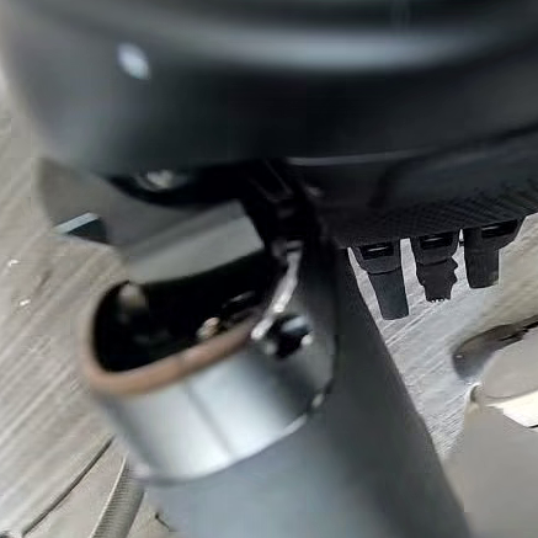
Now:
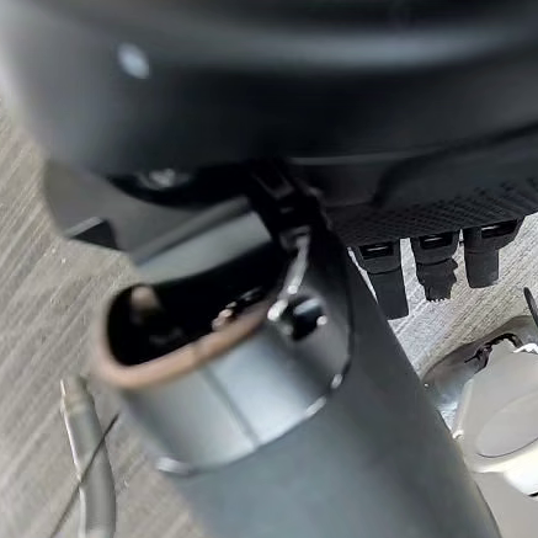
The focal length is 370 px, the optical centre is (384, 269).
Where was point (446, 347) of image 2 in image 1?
[483, 325]
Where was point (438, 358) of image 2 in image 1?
[474, 334]
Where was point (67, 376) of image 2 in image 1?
hidden
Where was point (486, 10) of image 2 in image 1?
on the gripper
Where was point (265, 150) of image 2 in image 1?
on the gripper
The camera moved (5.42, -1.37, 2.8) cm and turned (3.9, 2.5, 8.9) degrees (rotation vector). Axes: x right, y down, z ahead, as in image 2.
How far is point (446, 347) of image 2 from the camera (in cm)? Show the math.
Same point in image 1: (483, 325)
Lens distortion: small
Without the rotation = (483, 325) rotated by (-3.9, -2.5, -8.9) degrees = (476, 335)
Disparity in x = 476 - 446 = 30 px
Pixels from centre = 476 - 384 = 92 px
Depth = (focal length * move right - pixels from centre * move ahead) / disparity = (370 * 5.42 - 92 * 2.8) / 30 = (2005.4 - 257.6) / 30 = 1747.8 / 30 = 58.3 cm
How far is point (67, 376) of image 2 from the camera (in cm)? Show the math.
Same point in image 1: hidden, so can't triangulate
Estimated depth ≈ 67.5 cm
